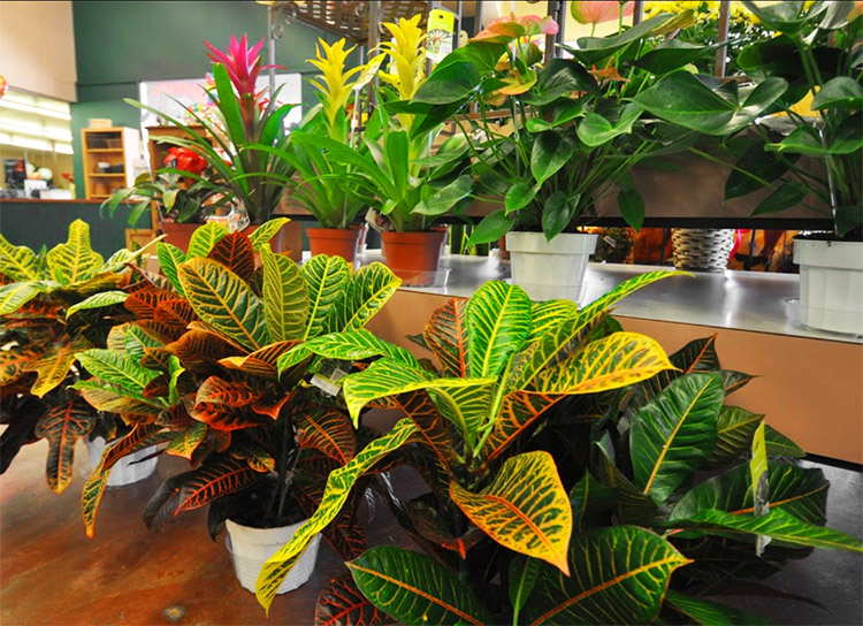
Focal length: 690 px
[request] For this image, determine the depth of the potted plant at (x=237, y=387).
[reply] That's 1.03 meters.
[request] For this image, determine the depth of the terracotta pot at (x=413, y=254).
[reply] That's 1.37 meters.
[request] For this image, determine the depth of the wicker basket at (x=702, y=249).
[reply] That's 2.05 meters.
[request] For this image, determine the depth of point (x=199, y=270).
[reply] That's 1.01 meters.
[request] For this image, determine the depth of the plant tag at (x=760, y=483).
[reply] That's 0.73 meters.
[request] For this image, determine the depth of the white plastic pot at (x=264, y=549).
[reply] That's 1.11 meters.
